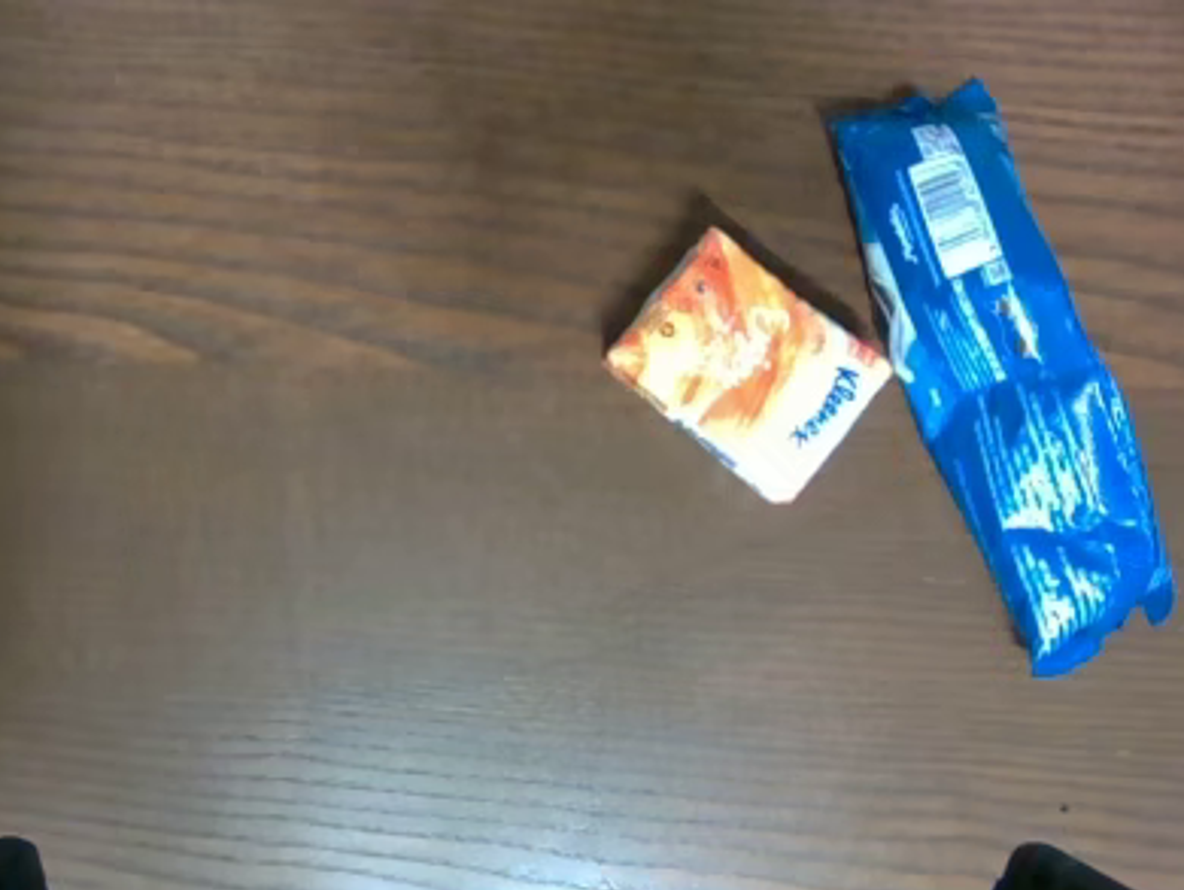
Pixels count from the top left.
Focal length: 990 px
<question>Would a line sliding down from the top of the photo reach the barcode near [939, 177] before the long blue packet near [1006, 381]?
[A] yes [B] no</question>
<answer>[A] yes</answer>
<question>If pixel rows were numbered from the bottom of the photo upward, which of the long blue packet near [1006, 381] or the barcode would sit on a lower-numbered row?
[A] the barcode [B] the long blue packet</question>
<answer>[B] the long blue packet</answer>
